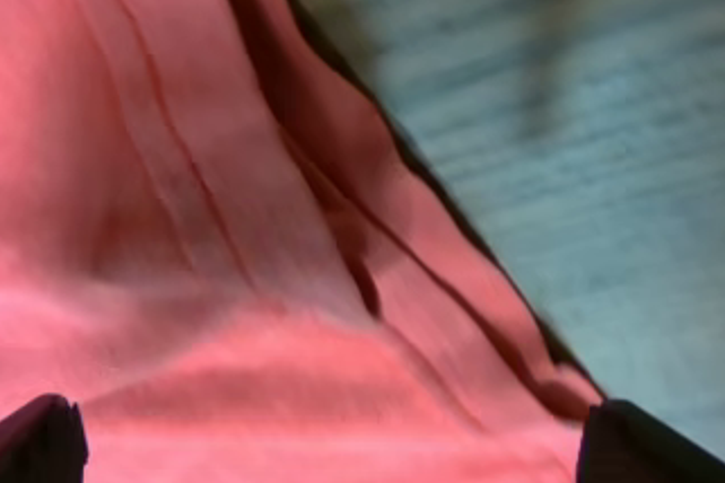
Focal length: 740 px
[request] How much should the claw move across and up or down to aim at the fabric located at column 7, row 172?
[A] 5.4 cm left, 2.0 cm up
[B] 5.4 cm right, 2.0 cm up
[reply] [A] 5.4 cm left, 2.0 cm up
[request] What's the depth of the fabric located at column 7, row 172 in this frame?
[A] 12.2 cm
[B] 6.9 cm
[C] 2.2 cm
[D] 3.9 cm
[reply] [A] 12.2 cm
